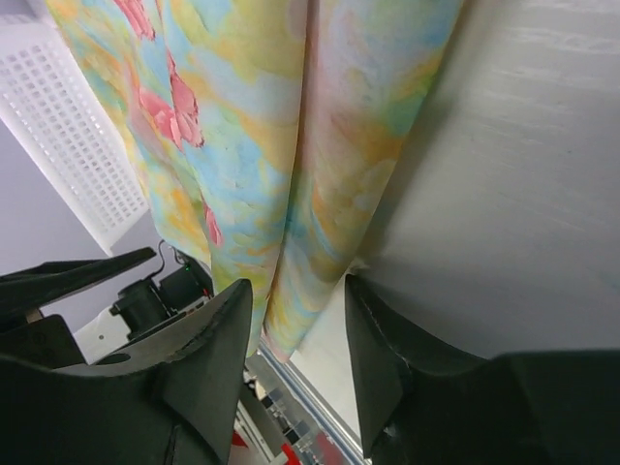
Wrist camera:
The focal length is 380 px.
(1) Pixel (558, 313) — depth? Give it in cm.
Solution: 8.1 cm
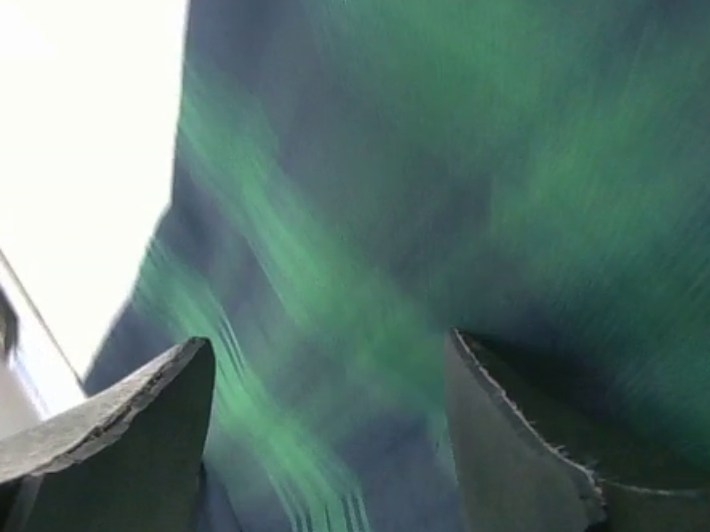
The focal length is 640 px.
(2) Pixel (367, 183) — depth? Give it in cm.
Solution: 16.6 cm
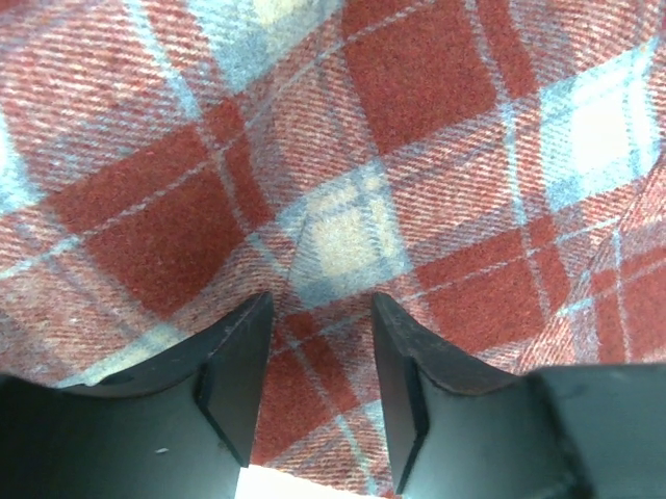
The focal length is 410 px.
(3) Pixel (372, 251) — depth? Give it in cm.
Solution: 14.1 cm
